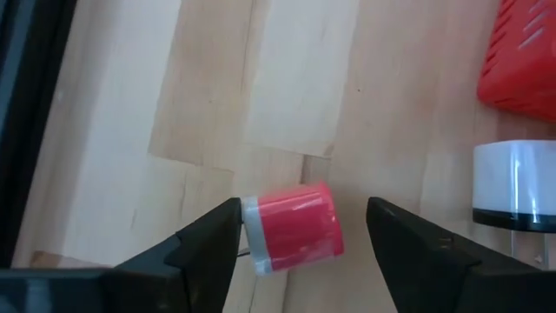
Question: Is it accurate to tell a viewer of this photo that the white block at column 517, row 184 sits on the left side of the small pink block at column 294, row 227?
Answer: No.

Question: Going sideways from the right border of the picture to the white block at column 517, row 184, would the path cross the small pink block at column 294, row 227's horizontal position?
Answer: No.

